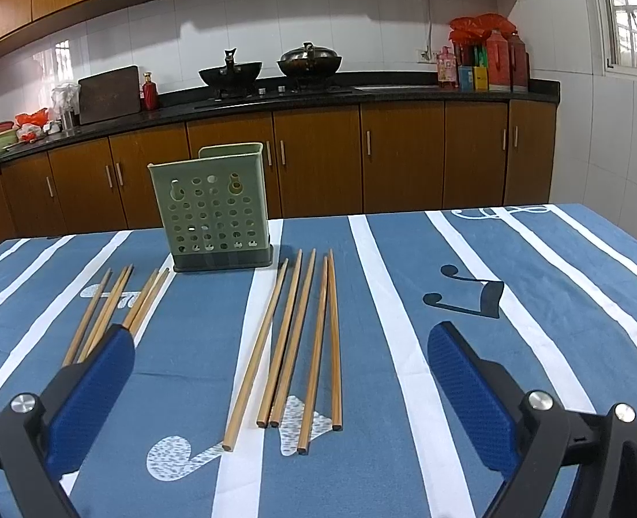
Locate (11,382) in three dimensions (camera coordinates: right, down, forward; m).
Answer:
(-0.297, 0.133, 0.238)

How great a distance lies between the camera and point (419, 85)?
1931 mm

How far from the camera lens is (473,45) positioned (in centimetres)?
172.1

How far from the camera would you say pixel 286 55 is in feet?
5.03

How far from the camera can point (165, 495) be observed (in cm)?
17.9

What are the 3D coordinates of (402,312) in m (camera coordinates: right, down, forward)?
(0.085, 0.055, 0.350)

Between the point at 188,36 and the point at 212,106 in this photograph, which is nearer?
the point at 212,106

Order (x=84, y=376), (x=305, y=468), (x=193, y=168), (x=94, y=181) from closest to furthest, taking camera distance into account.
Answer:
1. (x=84, y=376)
2. (x=305, y=468)
3. (x=193, y=168)
4. (x=94, y=181)

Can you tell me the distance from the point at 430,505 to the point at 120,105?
223.7 centimetres

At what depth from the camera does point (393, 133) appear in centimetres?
152.1

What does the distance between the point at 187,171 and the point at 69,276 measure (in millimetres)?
256

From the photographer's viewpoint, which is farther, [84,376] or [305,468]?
[305,468]

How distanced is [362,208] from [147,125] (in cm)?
107.2

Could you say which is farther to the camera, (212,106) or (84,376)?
(212,106)

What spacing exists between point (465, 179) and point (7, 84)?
118.96 inches

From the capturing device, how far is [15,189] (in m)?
1.36

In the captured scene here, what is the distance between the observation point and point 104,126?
141.7 cm

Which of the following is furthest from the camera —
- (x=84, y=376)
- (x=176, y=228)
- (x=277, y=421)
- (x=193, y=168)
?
(x=176, y=228)

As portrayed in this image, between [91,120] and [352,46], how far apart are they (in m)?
1.65

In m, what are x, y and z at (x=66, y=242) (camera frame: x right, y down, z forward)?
(-0.457, -0.021, 0.529)

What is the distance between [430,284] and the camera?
0.39 meters

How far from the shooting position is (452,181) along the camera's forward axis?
65.48 inches

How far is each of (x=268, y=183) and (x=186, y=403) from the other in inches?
54.81
